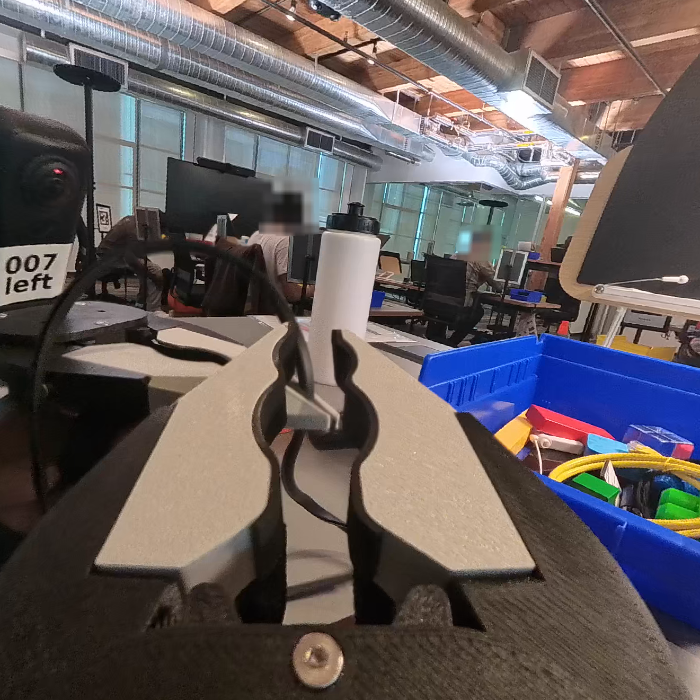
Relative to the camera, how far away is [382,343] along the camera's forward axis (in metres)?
0.83

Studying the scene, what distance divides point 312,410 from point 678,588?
0.22m

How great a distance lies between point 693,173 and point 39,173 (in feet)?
2.45

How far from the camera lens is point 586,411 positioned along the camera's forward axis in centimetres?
50.2

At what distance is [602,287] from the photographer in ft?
2.09

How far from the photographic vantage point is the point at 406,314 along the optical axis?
9.849 feet

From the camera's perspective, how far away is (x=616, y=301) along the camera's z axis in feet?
2.04

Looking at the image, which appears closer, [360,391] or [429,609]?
[429,609]

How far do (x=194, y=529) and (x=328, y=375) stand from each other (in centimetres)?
46.7

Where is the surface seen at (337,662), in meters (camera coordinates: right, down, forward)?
(-0.002, 0.038, 0.049)

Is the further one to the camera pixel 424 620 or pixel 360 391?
pixel 360 391

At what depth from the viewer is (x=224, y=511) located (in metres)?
0.07

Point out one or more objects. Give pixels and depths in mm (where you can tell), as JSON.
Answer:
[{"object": "cable", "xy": [302, 364]}, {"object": "white bottle", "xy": [346, 287], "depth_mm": 511}]

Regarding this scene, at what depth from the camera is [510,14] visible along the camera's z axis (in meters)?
4.51

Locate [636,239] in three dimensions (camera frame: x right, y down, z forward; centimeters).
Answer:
(39.3, -14.9, 63.7)

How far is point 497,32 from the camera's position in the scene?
473.8 centimetres

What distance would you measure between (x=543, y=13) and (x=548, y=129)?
108.6 centimetres
